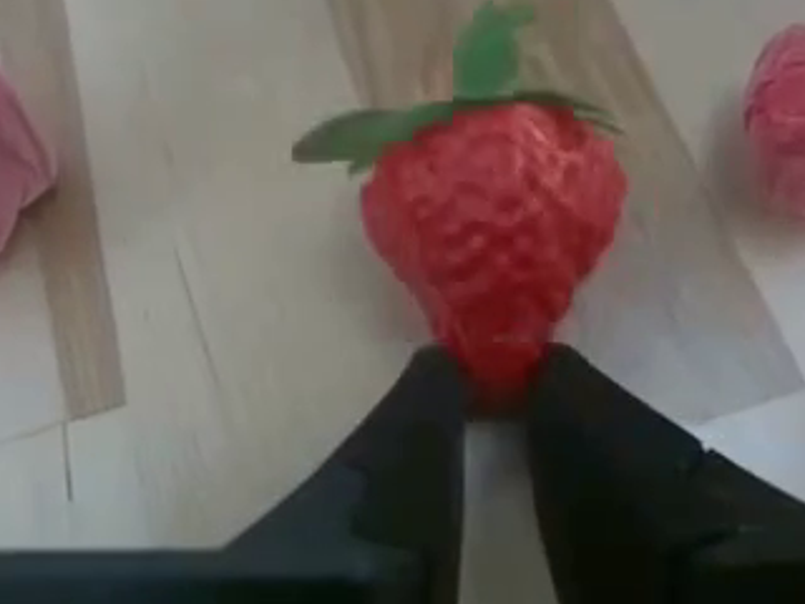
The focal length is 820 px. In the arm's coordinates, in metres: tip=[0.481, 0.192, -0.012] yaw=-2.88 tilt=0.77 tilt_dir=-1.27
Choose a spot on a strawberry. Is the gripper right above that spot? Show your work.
Strawberry: at (494, 232)
Spot straight below the gripper: (493, 372)
Offset right in the picture ≈ -0.001 m
Offset up in the picture ≈ 0.013 m
Picture right, in the arm's axes = (cos(yaw), sin(yaw)) = (cos(-2.88), sin(-2.88)) = (-0.966, -0.259)
Picture up, in the arm's axes = (-sin(yaw), cos(yaw)) = (0.259, -0.966)
Move = offset right × picture right + offset up × picture up = -0.001 × (-0.966, -0.259) + 0.013 × (0.259, -0.966) = (0.004, -0.012) m
Target = tip + move = (0.481, 0.192) + (0.004, -0.012) = (0.485, 0.180) m
Length of the move = √(0.004² + (-0.012)²) = 0.013 m
Lined up (within 0.02 m)? 0.013 < 0.02, so yes
